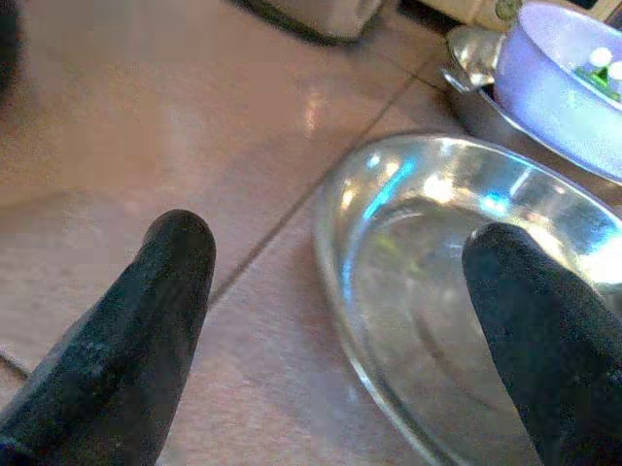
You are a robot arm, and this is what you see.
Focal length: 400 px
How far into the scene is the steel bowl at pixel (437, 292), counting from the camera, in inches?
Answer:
Around 6.4 inches.
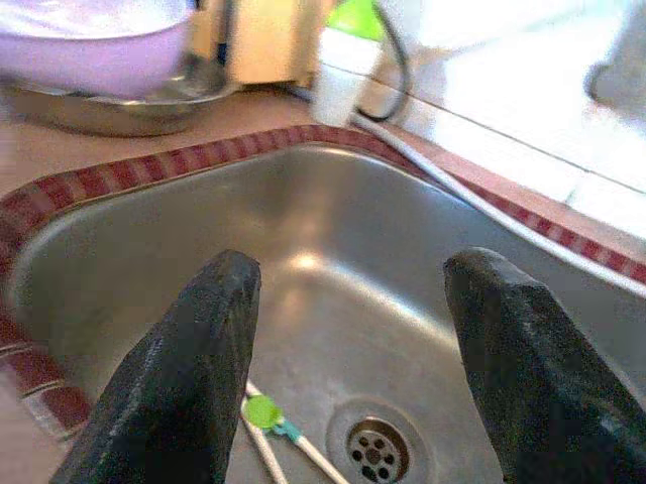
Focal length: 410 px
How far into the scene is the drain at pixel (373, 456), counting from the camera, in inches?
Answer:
Around 12.3 inches.
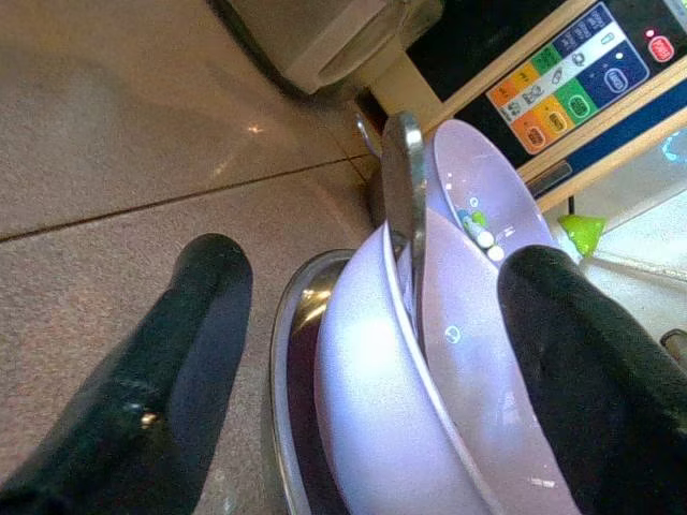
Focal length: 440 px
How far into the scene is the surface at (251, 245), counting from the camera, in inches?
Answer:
Around 7.2 inches.
